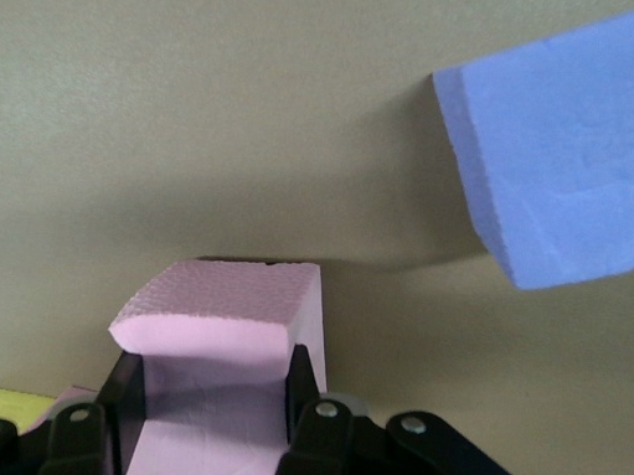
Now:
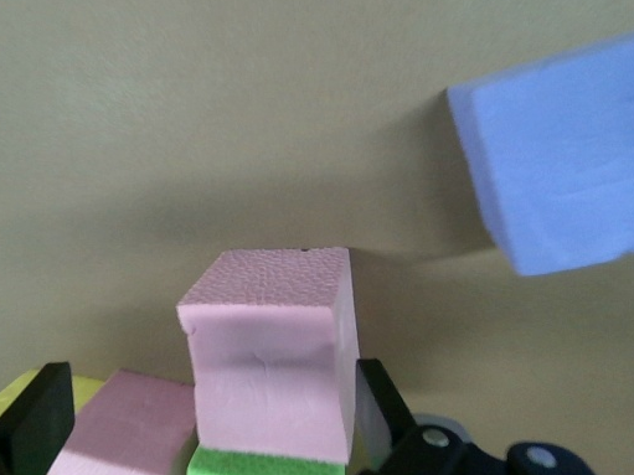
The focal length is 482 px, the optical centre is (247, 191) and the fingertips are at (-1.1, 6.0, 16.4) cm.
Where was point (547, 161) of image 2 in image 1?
[550, 153]
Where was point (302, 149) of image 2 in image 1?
[270, 142]
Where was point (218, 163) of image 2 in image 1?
[178, 157]
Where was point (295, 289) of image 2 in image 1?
[249, 302]
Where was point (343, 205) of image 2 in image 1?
[316, 205]
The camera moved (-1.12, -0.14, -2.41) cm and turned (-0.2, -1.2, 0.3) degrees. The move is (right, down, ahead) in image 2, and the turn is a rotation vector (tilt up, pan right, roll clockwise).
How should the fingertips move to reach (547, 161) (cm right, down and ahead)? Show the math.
Same point in image 1: (550, 153)
Lens distortion: small
With the camera's turn undone = (550, 153) rotated by (0.2, 1.2, -0.3) degrees = (564, 149)
Disparity in x = 564 - 547 = 17 px
Pixels from centre = 564 - 247 = 317 px
Depth = (focal length · move right - pixels from centre · move ahead) / disparity = (482 · (-1.12) - 317 · (-2.41)) / 17 = (-539.84 - (-763.97)) / 17 = 224.13 / 17 = 13.2 cm
Right of the camera = (x - centre x) · depth / focal length = (547 - 247) · 13.2 / 482 = 8.2 cm
Down from the camera = (y - centre y) · depth / focal length = (161 - 191) · 13.2 / 482 = -0.8 cm
Offset = (right, down, depth) - fingertips = (8.2, -0.8, 13.2) - (-1.1, 6.0, 16.4) = (9.3, -6.8, -3.2) cm
Would the fingertips close on that exact spot? no
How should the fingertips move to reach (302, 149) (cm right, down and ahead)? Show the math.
Same point in image 1: (270, 142)
Lens distortion: small
With the camera's turn undone = (270, 142) rotated by (0.2, 1.2, -0.3) degrees = (280, 140)
Disparity in x = 280 - 302 = -22 px
Pixels from centre = 280 - 247 = 33 px
Depth = (focal length · move right - pixels from centre · move ahead) / disparity = (482 · (-1.12) - 33 · (-2.41)) / (-22) = (-539.84 - (-79.53)) / (-22) = -460.31 / (-22) = 20.9 cm
Right of the camera = (x - centre x) · depth / focal length = (302 - 247) · 20.9 / 482 = 2.4 cm
Down from the camera = (y - centre y) · depth / focal length = (149 - 191) · 20.9 / 482 = -1.8 cm
Offset = (right, down, depth) - fingertips = (2.4, -1.8, 20.9) - (-1.1, 6.0, 16.4) = (3.5, -7.8, 4.5) cm
Would the fingertips close on that exact spot? no
